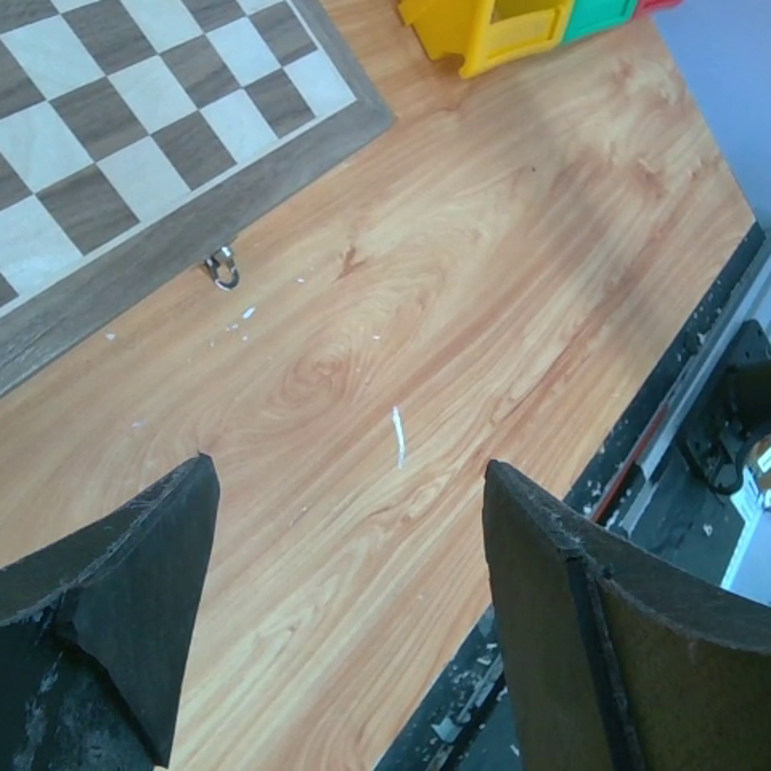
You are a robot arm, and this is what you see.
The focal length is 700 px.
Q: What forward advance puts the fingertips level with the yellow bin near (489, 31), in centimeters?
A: 36.7
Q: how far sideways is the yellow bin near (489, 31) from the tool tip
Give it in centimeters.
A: right by 8.5
